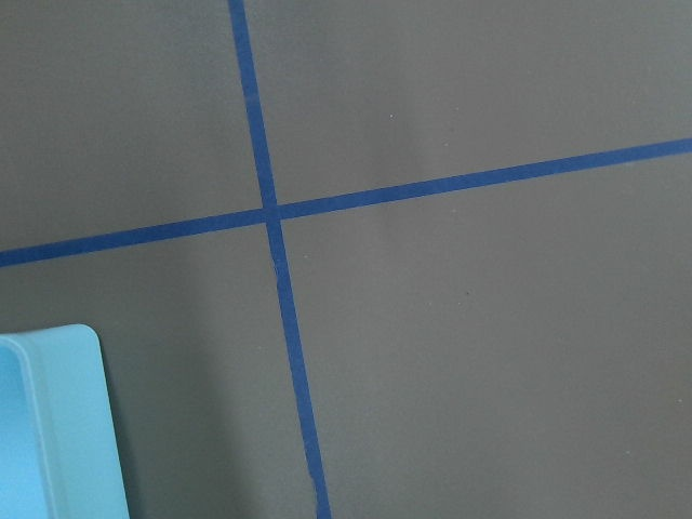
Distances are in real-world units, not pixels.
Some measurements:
The segment joining the point at (380, 92) and the point at (134, 291) has a length of 9 in.
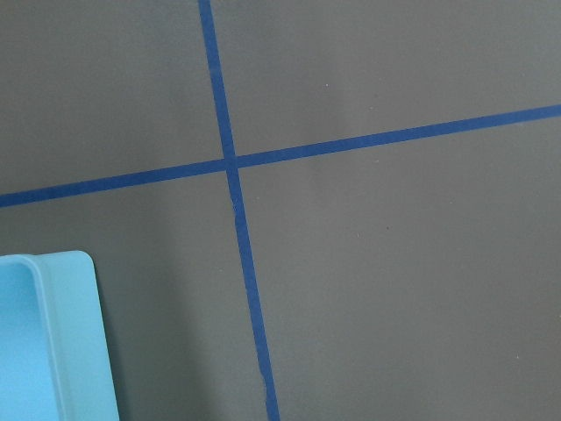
The segment joining the point at (52, 402) and the point at (39, 338) has a length of 2 in.
